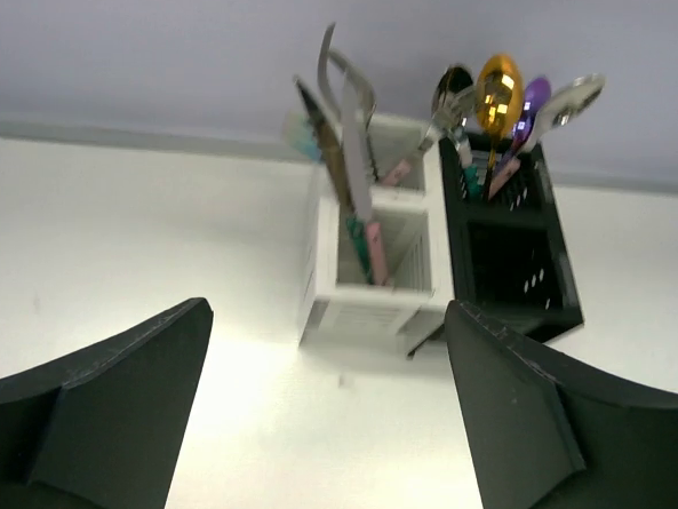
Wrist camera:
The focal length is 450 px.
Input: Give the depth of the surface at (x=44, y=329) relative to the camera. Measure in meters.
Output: 0.404 meters
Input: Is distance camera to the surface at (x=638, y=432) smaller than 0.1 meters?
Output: yes
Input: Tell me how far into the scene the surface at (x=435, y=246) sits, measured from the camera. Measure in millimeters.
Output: 357 millimeters
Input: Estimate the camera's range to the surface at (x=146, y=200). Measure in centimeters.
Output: 48.3 centimeters
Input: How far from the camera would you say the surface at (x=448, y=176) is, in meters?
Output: 0.395 meters
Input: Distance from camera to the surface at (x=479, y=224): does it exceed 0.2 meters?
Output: yes
